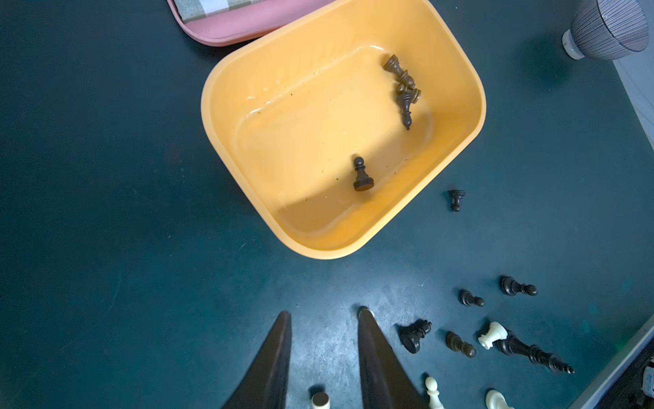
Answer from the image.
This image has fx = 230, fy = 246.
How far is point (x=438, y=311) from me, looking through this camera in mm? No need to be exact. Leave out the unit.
250
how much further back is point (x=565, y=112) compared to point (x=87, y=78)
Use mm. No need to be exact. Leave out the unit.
156
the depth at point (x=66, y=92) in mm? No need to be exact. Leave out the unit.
191
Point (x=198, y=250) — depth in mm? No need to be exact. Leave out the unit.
199
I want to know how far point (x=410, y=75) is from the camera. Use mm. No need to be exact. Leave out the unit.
269
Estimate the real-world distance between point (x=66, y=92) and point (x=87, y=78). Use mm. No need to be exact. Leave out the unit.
19
